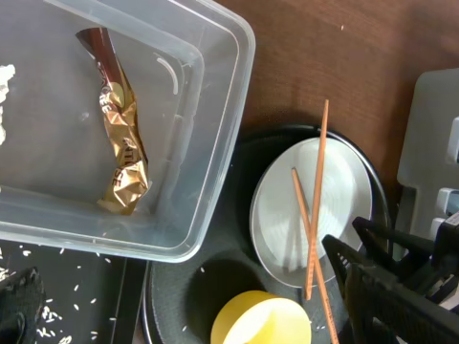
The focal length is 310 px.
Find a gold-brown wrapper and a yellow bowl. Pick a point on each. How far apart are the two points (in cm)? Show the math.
Gold-brown wrapper: pixel (129, 186), depth ≈ 27.7 cm
Yellow bowl: pixel (260, 318), depth ≈ 38.3 cm
Difference across the image ≈ 21.9 cm
Depth difference = 38.3 - 27.7 = 10.6 cm
Distance = √(difference across the image² + depth difference²) = √(21.9² + 10.6²) = 24.3 cm
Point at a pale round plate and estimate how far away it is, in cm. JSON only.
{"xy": [275, 224], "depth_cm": 37.8}
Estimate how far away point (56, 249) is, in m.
0.287
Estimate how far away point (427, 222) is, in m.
0.417
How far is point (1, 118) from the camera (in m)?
0.235
